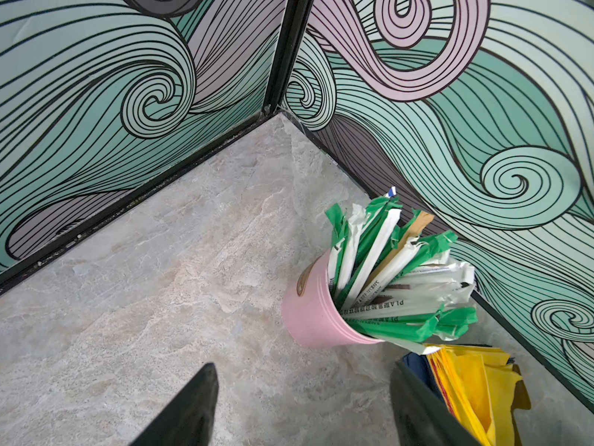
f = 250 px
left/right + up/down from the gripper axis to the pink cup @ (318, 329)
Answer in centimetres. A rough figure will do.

It's 2 centimetres right and 13 centimetres down in the gripper's frame.

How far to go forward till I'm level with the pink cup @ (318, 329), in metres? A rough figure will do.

The pink cup @ (318, 329): 0.14 metres.

